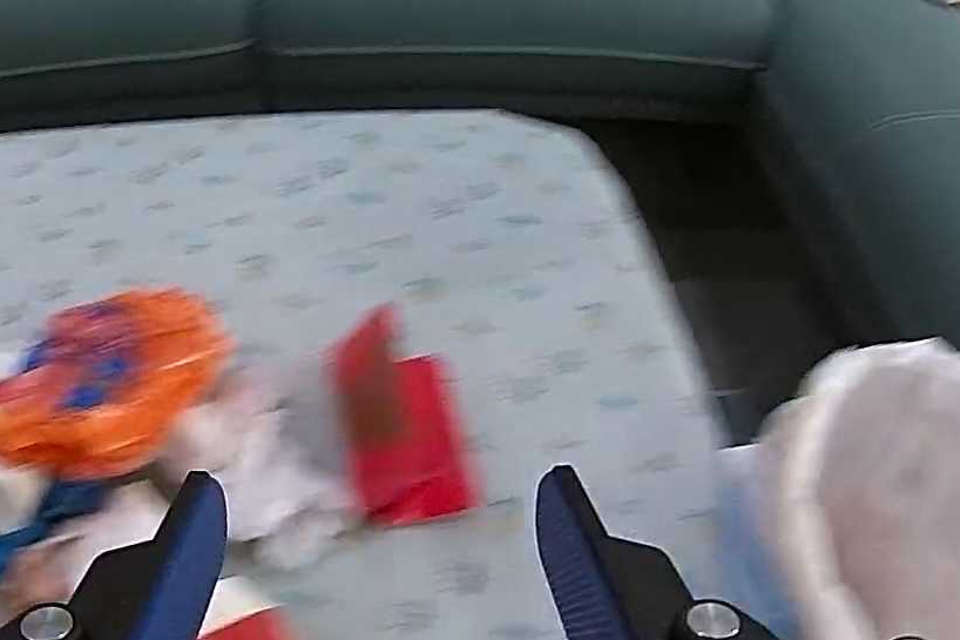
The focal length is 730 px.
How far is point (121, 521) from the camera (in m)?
0.271
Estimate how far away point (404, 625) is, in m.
0.284
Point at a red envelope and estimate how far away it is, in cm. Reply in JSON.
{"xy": [410, 471], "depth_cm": 28.8}
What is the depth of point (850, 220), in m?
0.687
